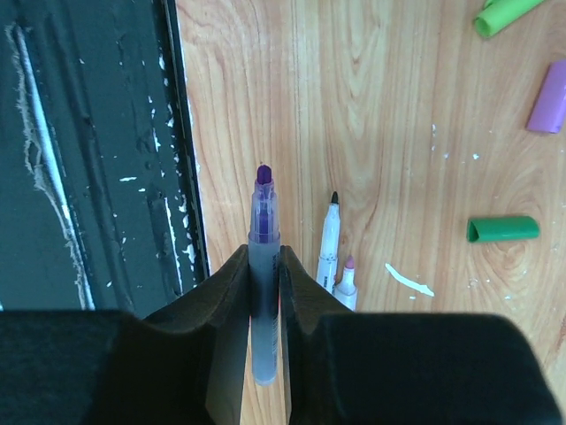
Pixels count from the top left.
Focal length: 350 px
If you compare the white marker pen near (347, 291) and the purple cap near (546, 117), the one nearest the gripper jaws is the white marker pen.
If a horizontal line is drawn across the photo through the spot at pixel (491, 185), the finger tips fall below it.
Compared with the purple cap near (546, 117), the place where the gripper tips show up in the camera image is lower.
